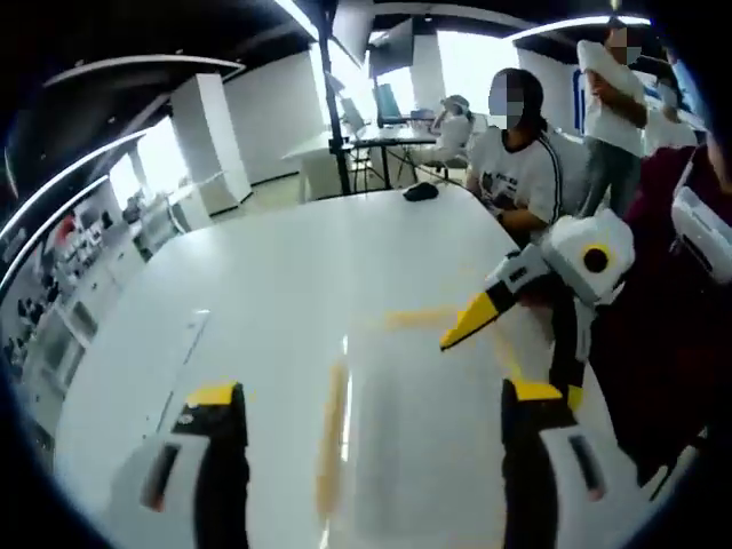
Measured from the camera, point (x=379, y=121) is 1.39 m away.
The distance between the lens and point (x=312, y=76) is 3.29 m.
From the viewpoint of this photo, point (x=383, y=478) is 0.16 m away.
